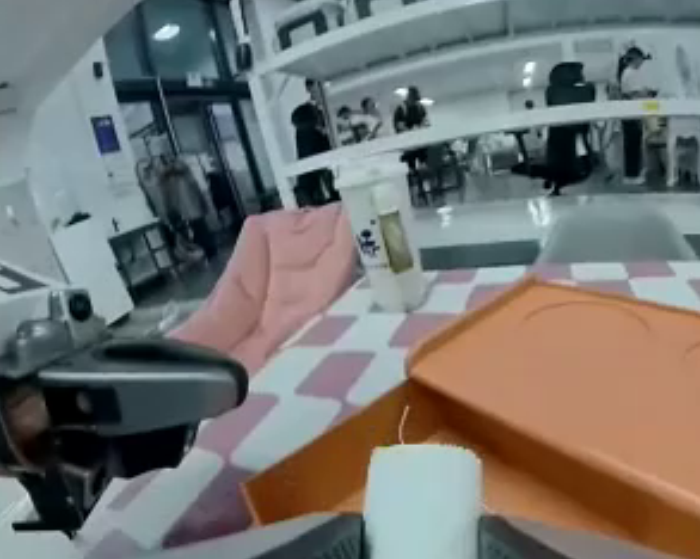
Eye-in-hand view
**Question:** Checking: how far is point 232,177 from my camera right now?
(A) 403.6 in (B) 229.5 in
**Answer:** B

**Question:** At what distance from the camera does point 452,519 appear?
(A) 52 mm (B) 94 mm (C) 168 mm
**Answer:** B

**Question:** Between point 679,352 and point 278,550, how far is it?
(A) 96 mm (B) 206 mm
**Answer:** B

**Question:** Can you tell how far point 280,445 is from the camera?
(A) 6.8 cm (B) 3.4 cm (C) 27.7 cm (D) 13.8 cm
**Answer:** C

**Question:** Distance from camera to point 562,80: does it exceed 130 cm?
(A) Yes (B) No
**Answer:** A

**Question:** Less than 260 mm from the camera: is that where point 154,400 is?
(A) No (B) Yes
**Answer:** B

